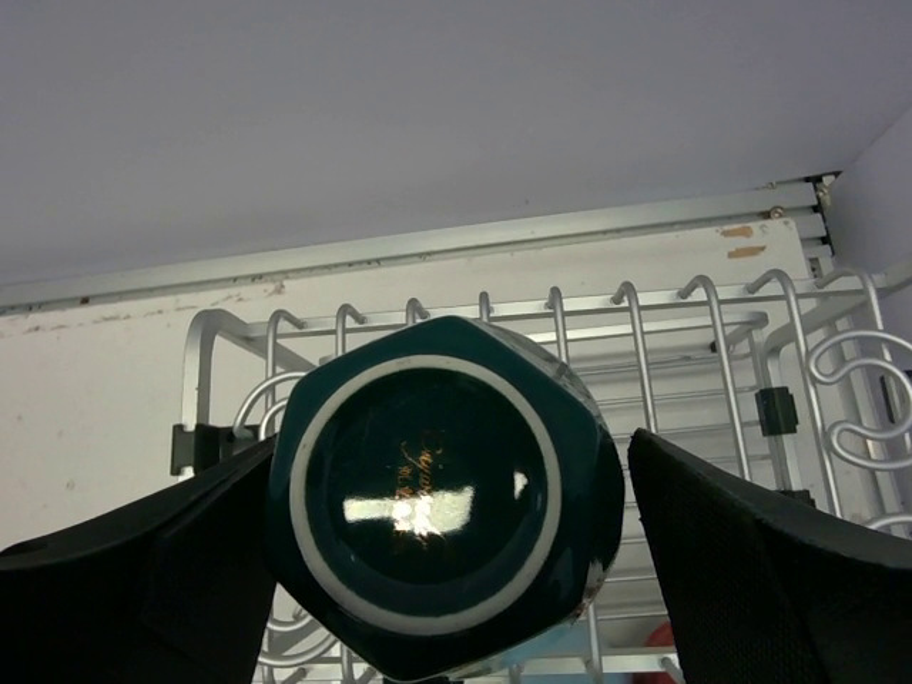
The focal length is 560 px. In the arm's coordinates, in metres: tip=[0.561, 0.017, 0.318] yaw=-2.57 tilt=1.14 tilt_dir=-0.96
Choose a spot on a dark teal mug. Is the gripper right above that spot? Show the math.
Dark teal mug: at (445, 513)
Spot straight below the gripper: (462, 418)
Error right in the picture ≈ 0.002 m
Error up in the picture ≈ -0.023 m
Picture right, in the arm's axes = (cos(yaw), sin(yaw)) = (cos(-2.57), sin(-2.57)) = (-0.841, -0.541)
Picture up, in the arm's axes = (-sin(yaw), cos(yaw)) = (0.541, -0.841)
Move = error right * picture right + error up * picture up = 0.002 * (-0.841, -0.541) + (-0.023) * (0.541, -0.841) = (-0.014, 0.018) m
Target = tip + move = (0.561, 0.017) + (-0.014, 0.018) = (0.547, 0.035) m
Distance to move = sqrt((-0.014)^2 + 0.018^2) = 0.023 m
Lined up (within 0.02 m)? 0.023 >= 0.02, so no
